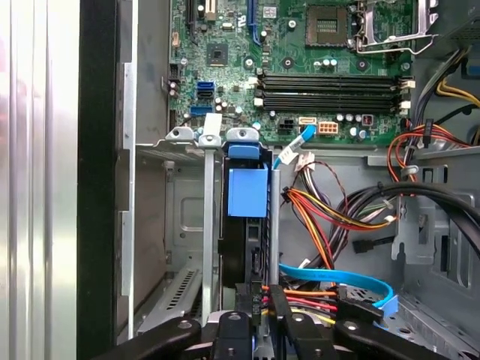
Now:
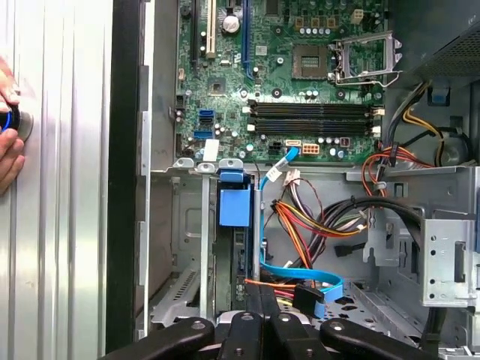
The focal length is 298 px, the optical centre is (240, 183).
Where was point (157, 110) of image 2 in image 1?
[147, 80]
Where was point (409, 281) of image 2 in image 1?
[447, 282]
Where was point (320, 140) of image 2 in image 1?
[339, 118]
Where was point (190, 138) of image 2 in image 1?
[186, 115]
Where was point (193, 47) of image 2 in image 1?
[190, 7]
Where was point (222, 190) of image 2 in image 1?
[231, 170]
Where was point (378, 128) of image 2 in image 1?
[408, 103]
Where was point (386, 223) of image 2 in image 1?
[419, 214]
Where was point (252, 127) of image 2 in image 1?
[260, 102]
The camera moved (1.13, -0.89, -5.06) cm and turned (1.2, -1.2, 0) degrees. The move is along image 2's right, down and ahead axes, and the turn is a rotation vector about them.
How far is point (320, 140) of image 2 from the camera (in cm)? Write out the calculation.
Match in image 1: (339, 118)
Lens distortion: small
With the camera's turn undone = (339, 118) rotated by (-1.2, 1.2, 0) degrees = (346, 124)
Parallax in x = 346 - 320 = 26 px
Pixels from centre = 346 - 240 = 106 px
Depth = (focal length * move right - pixels from centre * move ahead) / parallax = (298 * 1.13 - 106 * (-5.06)) / 26 = (336.74 - (-536.36)) / 26 = 873.1 / 26 = 33.6 cm
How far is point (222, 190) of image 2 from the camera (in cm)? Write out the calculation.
Match in image 1: (231, 170)
Lens distortion: small
With the camera's turn undone = (231, 170) rotated by (-1.2, 1.2, 0) degrees = (237, 176)
Parallax in x = 237 - 222 = 15 px
Pixels from centre = 237 - 240 = -3 px
Depth = (focal length * move right - pixels from centre * move ahead) / parallax = (298 * 1.13 - (-3) * (-5.06)) / 15 = (336.74 - 15.18) / 15 = 321.56 / 15 = 21.4 cm
